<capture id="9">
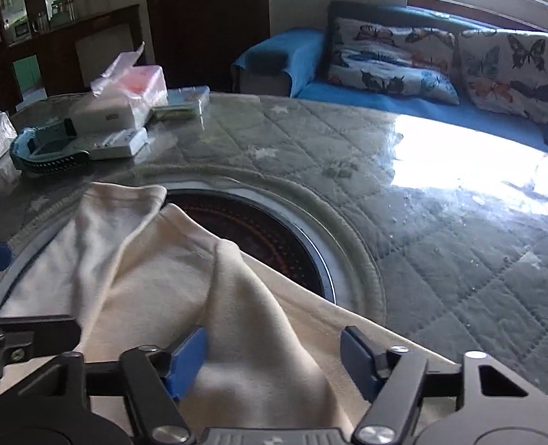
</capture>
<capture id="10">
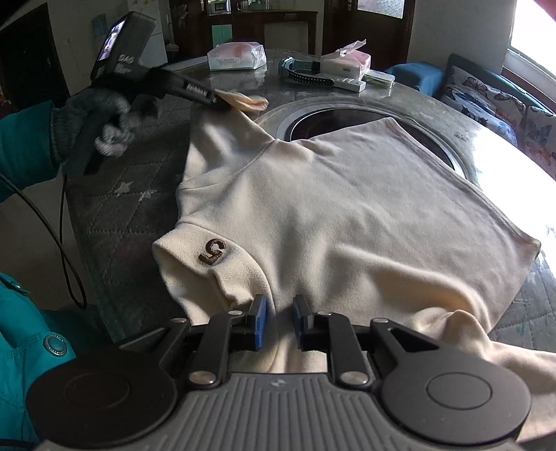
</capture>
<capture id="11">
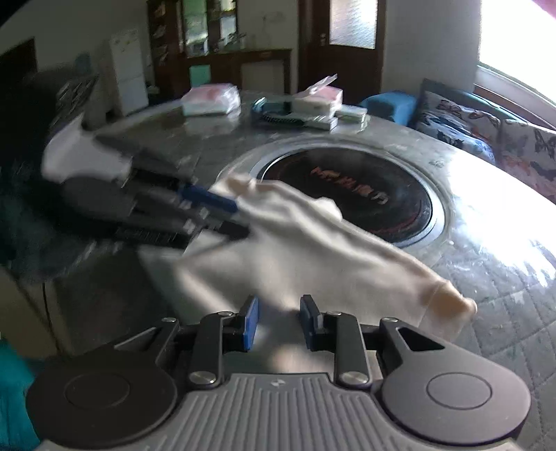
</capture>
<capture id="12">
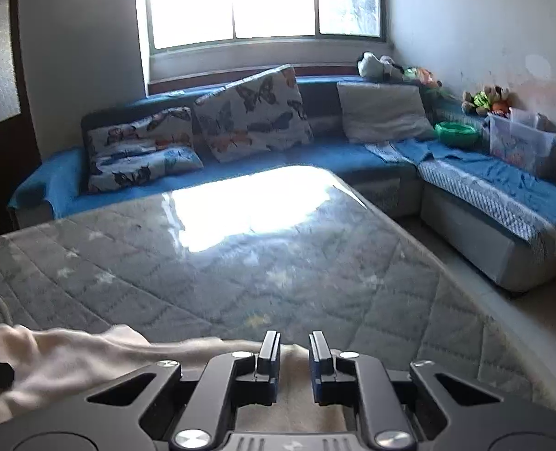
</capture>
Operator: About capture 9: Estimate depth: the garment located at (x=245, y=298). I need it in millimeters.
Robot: ~174mm
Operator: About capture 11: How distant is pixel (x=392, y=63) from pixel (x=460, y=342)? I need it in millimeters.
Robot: ~2256mm
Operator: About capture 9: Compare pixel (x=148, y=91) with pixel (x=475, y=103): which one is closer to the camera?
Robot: Pixel (x=148, y=91)
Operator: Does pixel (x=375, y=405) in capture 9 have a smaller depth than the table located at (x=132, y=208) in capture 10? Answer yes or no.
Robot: Yes
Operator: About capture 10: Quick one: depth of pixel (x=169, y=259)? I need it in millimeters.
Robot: ~160mm
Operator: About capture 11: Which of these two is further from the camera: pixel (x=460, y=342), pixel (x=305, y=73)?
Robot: Pixel (x=305, y=73)
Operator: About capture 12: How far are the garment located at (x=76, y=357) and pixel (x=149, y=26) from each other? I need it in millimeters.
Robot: ~2833mm
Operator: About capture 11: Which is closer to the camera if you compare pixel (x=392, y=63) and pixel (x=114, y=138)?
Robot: Pixel (x=114, y=138)
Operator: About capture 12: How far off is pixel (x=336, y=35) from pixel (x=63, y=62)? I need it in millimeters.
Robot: ~2205mm
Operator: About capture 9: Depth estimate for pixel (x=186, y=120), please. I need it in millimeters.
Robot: ~415mm
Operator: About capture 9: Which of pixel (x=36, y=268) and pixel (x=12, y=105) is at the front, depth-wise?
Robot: Pixel (x=36, y=268)
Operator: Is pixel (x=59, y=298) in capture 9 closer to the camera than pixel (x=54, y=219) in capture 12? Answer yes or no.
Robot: Yes
